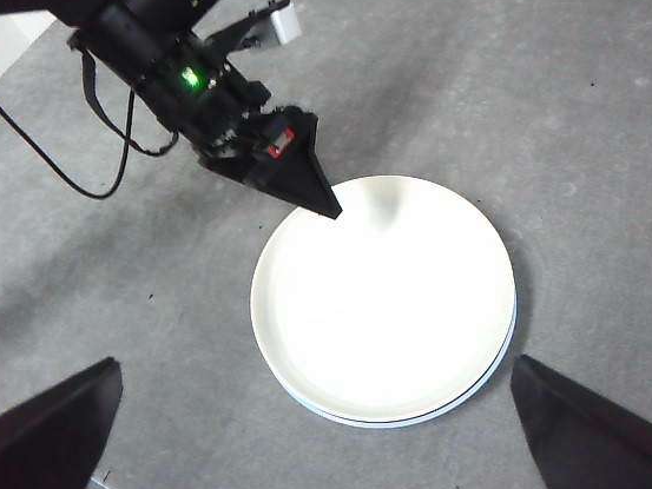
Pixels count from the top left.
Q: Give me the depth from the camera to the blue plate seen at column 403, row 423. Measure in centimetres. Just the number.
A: 37.2
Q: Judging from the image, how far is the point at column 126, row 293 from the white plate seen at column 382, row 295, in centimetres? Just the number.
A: 24.6
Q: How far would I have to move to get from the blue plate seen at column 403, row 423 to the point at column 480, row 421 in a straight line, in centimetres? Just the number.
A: 5.4
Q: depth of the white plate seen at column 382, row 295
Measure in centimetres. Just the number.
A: 44.0
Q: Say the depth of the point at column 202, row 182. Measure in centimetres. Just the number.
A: 56.0
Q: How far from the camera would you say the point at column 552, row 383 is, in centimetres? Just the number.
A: 10.5
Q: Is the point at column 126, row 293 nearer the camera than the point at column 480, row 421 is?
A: No.
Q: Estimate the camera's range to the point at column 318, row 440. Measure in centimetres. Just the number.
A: 39.3
